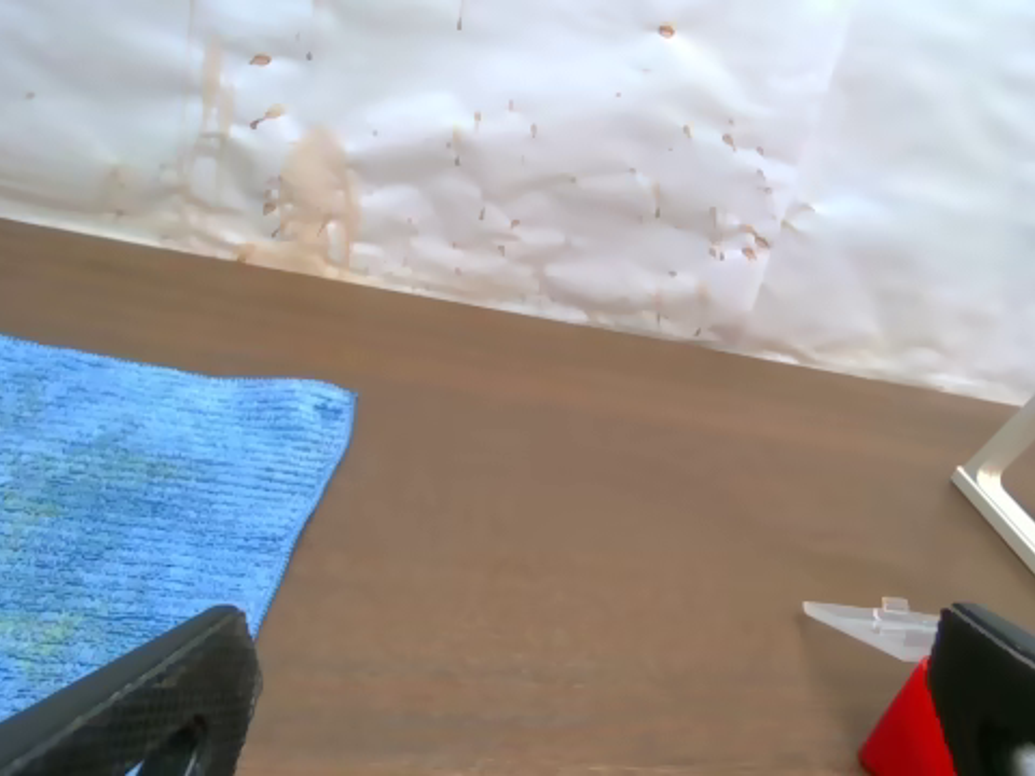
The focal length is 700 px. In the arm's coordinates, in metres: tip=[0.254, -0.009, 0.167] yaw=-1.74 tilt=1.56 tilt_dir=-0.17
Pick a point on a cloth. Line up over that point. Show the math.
Cloth: pixel (76, 518)
Going straight down, the gripper lands: below the picture
Gap right in the picture ≈ -0.194 m
Gap up in the picture ≈ 0.161 m
Picture right, in the arm's axes = (cos(yaw), sin(yaw)) = (cos(-1.74), sin(-1.74)) = (-0.168, -0.986)
Picture up, in the arm's axes = (-sin(yaw), cos(yaw)) = (0.986, -0.168)
Move = gap right × picture right + gap up × picture up = -0.194 × (-0.168, -0.986) + 0.161 × (0.986, -0.168) = (0.191, 0.164) m
Target = tip + move = (0.254, -0.009) + (0.191, 0.164) = (0.445, 0.155) m
Distance to move = √(0.191² + 0.164²) = 0.252 m
Lined up already (within 0.02 m)? 0.252 ≥ 0.02, so no
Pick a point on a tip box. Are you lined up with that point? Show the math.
Tip box: pixel (911, 729)
Going straight down, the gripper lands: below the picture
Gap right in the picture ≈ 0.169 m
Gap up in the picture ≈ 0.126 m
Picture right, in the arm's axes = (cos(yaw), sin(yaw)) = (cos(-1.74), sin(-1.74)) = (-0.168, -0.986)
Picture up, in the arm's axes = (-sin(yaw), cos(yaw)) = (0.986, -0.168)
Move = gap right × picture right + gap up × picture up = 0.169 × (-0.168, -0.986) + 0.126 × (0.986, -0.168) = (0.096, -0.188) m
Target = tip + move = (0.254, -0.009) + (0.096, -0.188) = (0.350, -0.197) m
Distance to move = √(0.096² + (-0.188)²) = 0.211 m
Lined up (within 0.02 m)? 0.211 ≥ 0.02, so no
